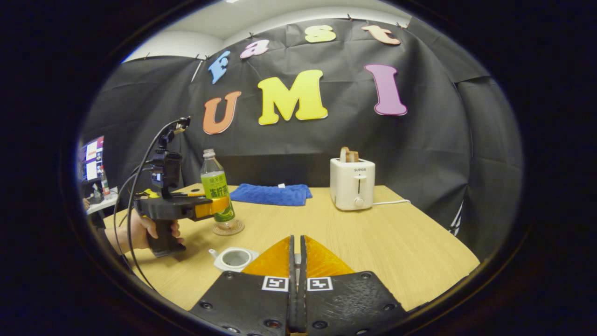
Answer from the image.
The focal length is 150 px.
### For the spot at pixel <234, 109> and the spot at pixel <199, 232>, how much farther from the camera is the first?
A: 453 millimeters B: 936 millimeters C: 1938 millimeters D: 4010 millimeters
A: 453 millimeters

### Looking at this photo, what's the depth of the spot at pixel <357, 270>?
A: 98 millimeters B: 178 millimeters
B: 178 millimeters

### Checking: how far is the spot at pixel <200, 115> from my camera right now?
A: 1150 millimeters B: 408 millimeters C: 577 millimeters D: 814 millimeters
D: 814 millimeters

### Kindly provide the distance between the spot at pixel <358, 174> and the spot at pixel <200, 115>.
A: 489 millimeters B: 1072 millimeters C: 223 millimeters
B: 1072 millimeters

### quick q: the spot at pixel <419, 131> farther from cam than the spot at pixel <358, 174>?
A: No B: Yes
B: Yes

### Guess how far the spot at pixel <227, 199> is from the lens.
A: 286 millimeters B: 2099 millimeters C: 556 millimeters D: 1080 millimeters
A: 286 millimeters

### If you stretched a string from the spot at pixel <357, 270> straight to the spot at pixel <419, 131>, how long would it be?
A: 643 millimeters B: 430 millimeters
A: 643 millimeters

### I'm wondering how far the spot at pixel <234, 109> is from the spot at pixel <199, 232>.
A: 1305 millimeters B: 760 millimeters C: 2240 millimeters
B: 760 millimeters

